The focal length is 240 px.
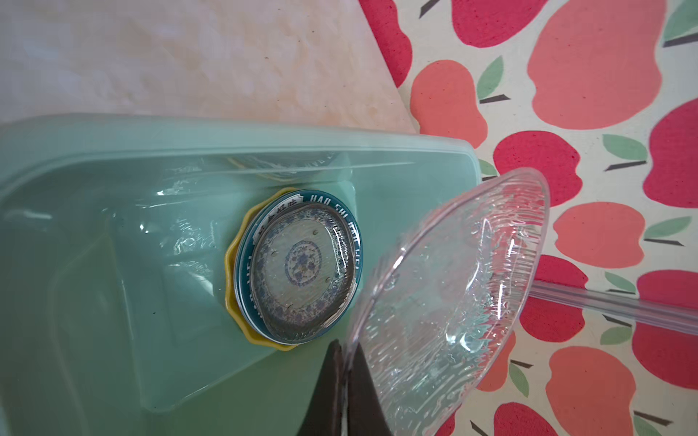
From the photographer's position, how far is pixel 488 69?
1.316ft

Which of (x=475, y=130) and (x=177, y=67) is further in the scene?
(x=475, y=130)

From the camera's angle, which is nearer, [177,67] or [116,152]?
[116,152]

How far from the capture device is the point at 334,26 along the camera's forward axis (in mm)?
381

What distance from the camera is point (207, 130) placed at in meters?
0.10

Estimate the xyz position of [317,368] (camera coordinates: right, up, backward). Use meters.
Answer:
(-0.031, -0.177, -0.296)

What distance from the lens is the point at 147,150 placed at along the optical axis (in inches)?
3.46

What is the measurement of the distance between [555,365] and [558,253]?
0.804ft

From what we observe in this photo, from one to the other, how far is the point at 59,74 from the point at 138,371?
0.829 ft

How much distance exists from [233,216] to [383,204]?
0.698 feet

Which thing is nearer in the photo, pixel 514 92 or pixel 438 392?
pixel 438 392

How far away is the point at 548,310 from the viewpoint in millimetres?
649

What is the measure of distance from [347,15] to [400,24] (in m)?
0.09

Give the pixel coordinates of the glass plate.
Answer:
(453,282)

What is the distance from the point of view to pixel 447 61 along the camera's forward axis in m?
0.42

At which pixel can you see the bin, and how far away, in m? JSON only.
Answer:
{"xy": [226, 130], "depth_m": 0.104}

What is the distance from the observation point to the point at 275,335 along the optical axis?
0.28m

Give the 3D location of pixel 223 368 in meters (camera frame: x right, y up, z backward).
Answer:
(-0.141, -0.170, -0.286)

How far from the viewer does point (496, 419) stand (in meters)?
0.57
